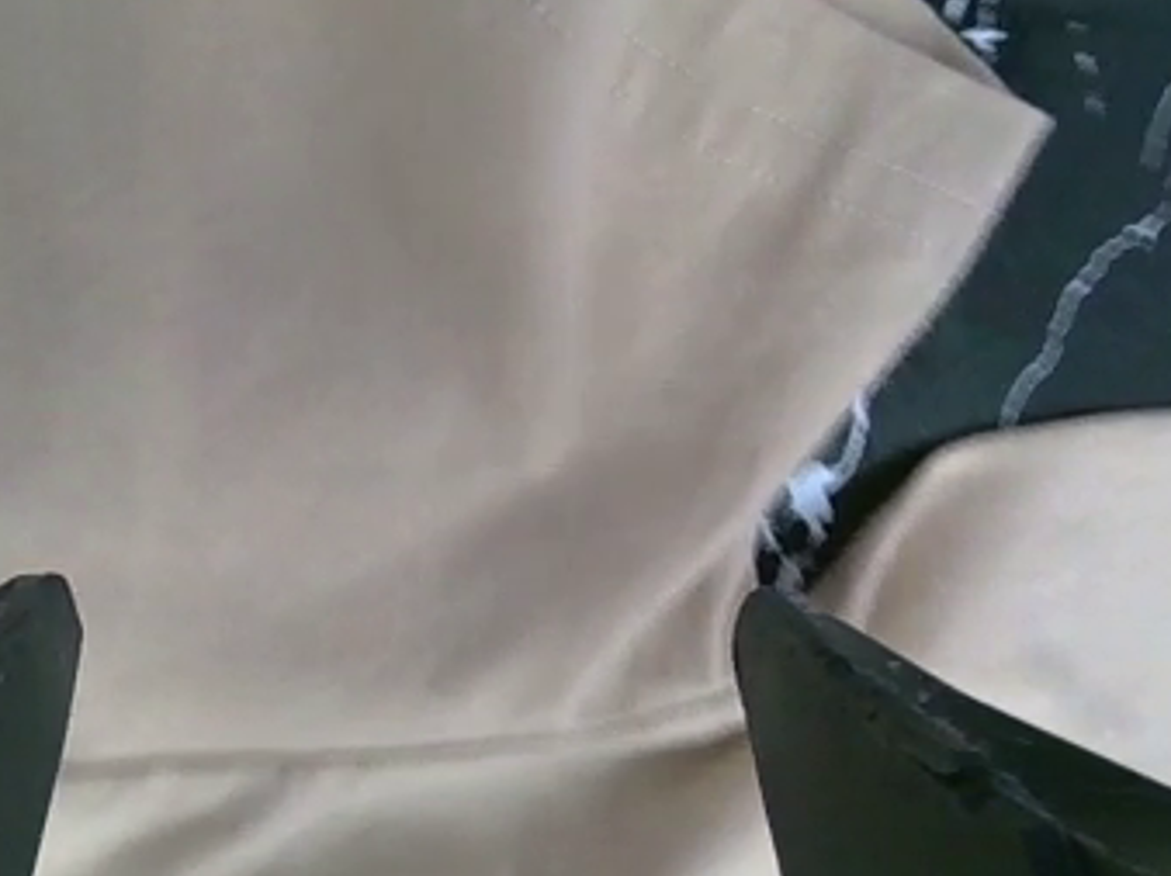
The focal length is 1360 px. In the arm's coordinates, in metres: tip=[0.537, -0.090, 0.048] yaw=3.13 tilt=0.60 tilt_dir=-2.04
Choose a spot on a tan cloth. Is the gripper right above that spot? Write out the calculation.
Tan cloth: pixel (216, 112)
Where the gripper would land: (332, 510)
Offset right in the image ≈ -0.015 m
Offset up in the image ≈ 0.053 m
Image right, in the arm's axes = (cos(yaw), sin(yaw)) = (cos(3.13), sin(3.13)) = (-1.000, 0.012)
Image up, in the arm's axes = (-sin(yaw), cos(yaw)) = (-0.012, -1.000)
Move = offset right × image right + offset up × image up = -0.015 × (-1.000, 0.012) + 0.053 × (-0.012, -1.000) = (0.014, -0.053) m
Target = tip + move = (0.537, -0.090) + (0.014, -0.053) = (0.551, -0.143) m
Length of the move = √(0.014² + (-0.053)²) = 0.055 m
Lined up (within 0.02 m)? 0.055 ≥ 0.02, so no
